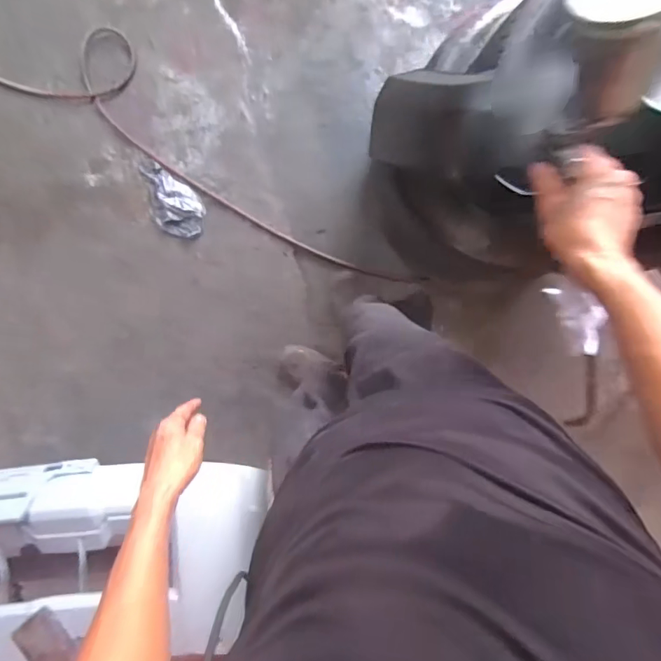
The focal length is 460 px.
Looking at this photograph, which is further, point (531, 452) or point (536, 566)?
point (531, 452)

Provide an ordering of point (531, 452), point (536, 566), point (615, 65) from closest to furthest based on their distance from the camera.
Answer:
1. point (536, 566)
2. point (531, 452)
3. point (615, 65)

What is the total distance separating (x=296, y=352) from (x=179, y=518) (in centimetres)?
57.8

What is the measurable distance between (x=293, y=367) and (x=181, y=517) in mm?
556

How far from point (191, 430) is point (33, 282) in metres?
1.071

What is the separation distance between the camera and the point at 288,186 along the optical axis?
4.197 feet

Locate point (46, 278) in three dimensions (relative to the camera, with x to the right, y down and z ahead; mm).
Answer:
(-831, -152, 1342)

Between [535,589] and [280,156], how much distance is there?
1.265 m

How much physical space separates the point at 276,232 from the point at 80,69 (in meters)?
0.674

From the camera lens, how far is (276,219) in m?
1.272

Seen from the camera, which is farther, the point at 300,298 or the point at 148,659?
the point at 300,298

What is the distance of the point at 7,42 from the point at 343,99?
92.6cm

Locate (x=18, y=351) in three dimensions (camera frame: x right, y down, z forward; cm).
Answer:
(-94.0, 6.3, 137.5)

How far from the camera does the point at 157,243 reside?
1.275 meters

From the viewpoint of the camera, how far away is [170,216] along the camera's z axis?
1.272 meters

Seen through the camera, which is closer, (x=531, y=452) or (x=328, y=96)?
(x=531, y=452)

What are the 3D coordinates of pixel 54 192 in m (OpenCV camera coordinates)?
(-0.774, -0.387, 1.294)

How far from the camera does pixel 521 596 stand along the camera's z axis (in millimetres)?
193

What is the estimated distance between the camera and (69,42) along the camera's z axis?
1.250m

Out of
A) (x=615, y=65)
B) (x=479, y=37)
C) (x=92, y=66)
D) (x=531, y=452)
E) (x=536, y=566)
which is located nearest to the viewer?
(x=536, y=566)

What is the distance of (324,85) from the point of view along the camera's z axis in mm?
1276

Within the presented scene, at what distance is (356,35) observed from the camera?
1267 mm

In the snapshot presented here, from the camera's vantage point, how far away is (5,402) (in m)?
1.412
